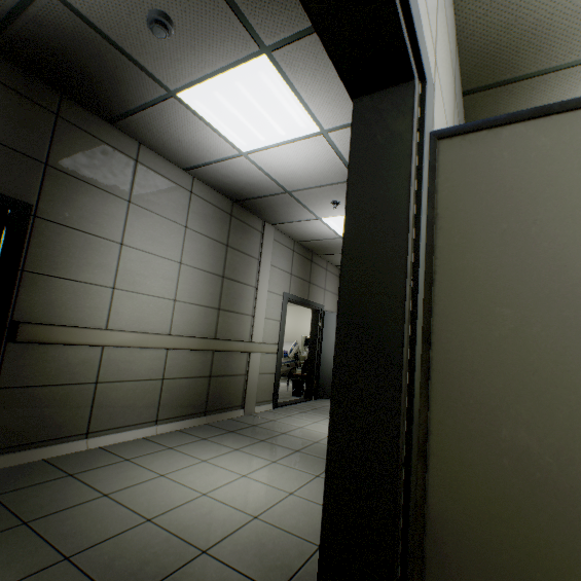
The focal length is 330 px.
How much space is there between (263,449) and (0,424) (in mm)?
2443

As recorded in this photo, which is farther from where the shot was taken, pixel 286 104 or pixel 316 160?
pixel 316 160

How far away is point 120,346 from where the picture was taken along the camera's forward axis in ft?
11.4

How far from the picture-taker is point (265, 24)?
2188 millimetres

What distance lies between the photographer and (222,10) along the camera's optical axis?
83.6 inches

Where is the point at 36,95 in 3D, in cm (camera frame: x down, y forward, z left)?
(-171, 287, 223)

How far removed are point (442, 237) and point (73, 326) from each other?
3.29 m

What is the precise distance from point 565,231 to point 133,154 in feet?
13.0

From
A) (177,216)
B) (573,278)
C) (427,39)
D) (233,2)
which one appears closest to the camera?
(573,278)

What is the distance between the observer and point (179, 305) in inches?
166

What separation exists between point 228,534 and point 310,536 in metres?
0.53

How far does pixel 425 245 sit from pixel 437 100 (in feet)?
2.57

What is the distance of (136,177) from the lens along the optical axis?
146 inches

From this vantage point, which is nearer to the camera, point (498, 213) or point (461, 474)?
point (461, 474)

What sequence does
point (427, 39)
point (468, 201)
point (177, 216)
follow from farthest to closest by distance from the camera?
point (177, 216) > point (427, 39) > point (468, 201)

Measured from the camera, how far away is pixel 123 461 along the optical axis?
3026mm

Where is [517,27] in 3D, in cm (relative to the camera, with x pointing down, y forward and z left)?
(-163, 206, -140)

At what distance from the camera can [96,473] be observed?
272 cm

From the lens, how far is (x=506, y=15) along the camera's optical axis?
2004 millimetres

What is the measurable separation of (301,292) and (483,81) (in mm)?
4957

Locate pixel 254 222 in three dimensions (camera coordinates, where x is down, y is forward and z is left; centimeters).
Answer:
(-115, 558, 62)

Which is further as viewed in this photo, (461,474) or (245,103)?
(245,103)

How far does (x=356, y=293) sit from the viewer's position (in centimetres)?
99
